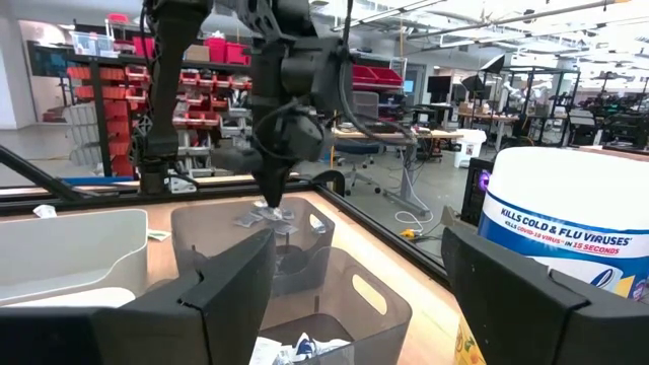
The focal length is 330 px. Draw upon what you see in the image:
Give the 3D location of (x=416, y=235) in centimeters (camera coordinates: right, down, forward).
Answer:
(65.4, 37.7, 239.1)

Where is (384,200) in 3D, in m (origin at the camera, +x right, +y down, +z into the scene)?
(0.548, 0.152, 3.097)

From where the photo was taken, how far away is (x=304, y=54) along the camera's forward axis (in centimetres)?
35.6

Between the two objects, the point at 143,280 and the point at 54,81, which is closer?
the point at 143,280

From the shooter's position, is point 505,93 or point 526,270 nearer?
point 526,270

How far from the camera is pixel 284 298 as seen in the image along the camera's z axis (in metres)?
0.369

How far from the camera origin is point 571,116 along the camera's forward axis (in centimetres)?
385.9

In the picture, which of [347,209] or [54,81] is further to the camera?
[54,81]

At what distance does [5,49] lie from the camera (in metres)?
3.846

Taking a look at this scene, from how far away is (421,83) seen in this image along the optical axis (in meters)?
4.963

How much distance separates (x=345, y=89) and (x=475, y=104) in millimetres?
4486

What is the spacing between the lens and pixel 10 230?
38.8cm

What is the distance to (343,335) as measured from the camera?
35.4 cm

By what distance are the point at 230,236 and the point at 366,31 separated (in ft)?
16.508

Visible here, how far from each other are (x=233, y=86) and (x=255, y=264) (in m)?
2.402

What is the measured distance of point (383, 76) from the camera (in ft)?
11.108

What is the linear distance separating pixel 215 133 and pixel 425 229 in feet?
5.722

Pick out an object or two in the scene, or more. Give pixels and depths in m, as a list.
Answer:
- tub [569,219]: 0.206 m
